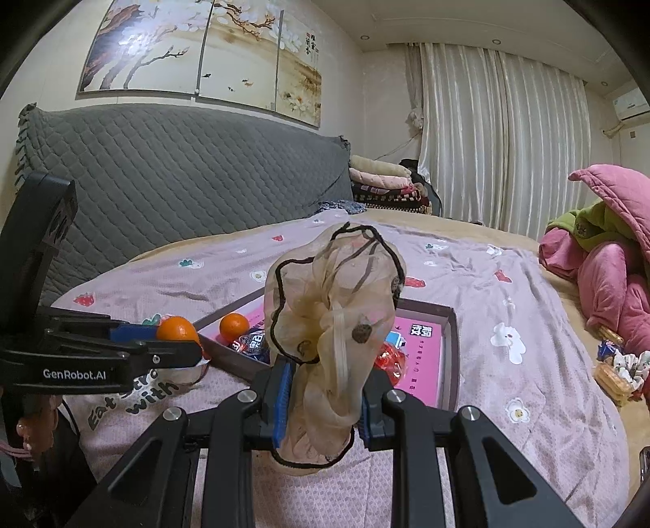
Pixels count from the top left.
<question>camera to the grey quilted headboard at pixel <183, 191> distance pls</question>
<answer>~76.1 cm</answer>
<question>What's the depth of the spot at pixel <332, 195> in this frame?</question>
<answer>~166.6 cm</answer>
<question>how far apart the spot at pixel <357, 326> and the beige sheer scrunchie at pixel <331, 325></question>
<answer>~0.9 cm</answer>
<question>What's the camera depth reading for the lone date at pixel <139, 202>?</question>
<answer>not in view</answer>
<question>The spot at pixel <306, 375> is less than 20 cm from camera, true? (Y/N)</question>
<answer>Y</answer>
